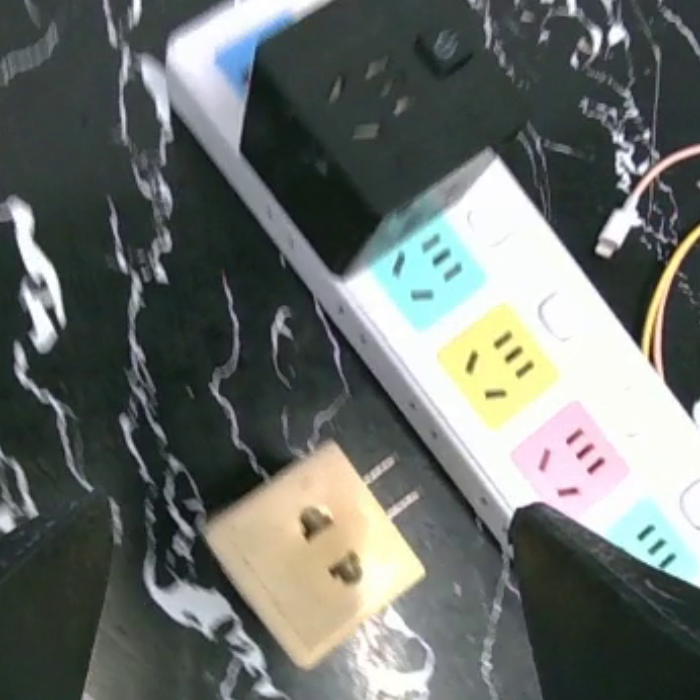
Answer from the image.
1. Is the beige adapter at (308, 545) more than 2 centimetres wide? Return a boolean.
true
2. Is the beige adapter at (308, 545) to the right of the white power strip at (478, 322) or to the left of it, in the image?
left
3. Regarding the picture, is the beige adapter at (308, 545) down or up from the white power strip at (478, 322)?
down
